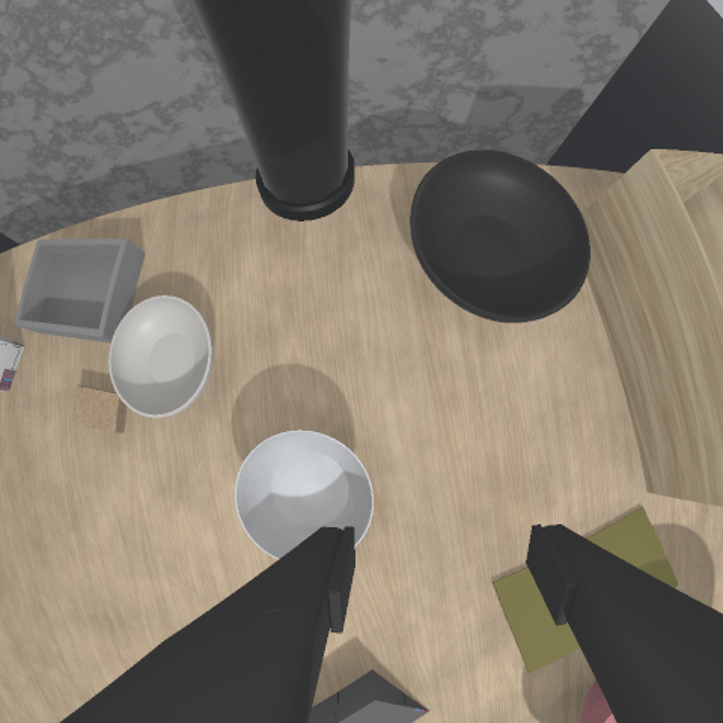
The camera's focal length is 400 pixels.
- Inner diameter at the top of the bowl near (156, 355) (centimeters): 9.2 cm
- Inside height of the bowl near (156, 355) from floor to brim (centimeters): 2.7 cm
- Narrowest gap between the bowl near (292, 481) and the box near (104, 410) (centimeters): 12.9 cm
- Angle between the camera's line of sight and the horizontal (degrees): 82°
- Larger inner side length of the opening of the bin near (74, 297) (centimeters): 11.2 cm
